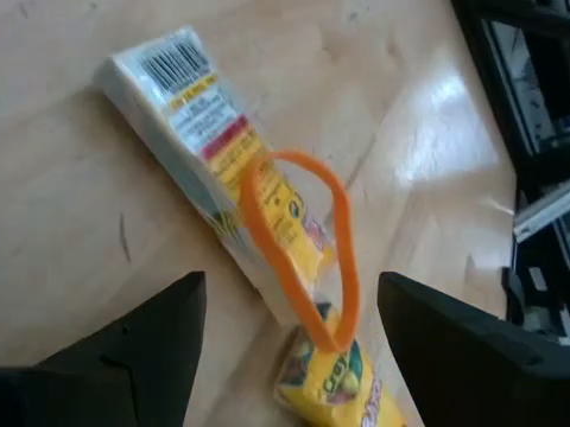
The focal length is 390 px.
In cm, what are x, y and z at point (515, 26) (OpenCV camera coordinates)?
(25.0, -20.3, 43.4)

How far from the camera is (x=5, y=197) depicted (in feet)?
0.266

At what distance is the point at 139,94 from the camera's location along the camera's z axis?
3.61 inches

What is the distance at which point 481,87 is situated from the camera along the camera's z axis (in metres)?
0.460

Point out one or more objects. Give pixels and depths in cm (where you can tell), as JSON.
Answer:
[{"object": "orange rubber band", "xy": [333, 237]}, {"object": "yellow packet", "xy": [220, 154], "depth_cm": 10.4}]

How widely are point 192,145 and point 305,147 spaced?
0.269 feet

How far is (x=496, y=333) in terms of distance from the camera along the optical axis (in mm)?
70

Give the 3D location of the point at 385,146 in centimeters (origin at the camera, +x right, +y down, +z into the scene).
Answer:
(6.0, -4.0, 23.5)

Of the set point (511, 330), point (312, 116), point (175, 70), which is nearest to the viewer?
point (511, 330)

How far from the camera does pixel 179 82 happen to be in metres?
0.100

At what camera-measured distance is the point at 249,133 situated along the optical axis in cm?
11.3

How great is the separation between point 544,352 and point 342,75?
0.177 m

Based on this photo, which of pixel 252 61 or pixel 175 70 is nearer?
pixel 175 70

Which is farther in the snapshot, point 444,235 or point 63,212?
point 444,235

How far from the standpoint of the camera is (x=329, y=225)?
0.568ft

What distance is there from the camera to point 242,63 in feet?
0.494

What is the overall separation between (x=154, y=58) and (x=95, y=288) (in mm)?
60

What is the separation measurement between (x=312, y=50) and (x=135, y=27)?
99 millimetres
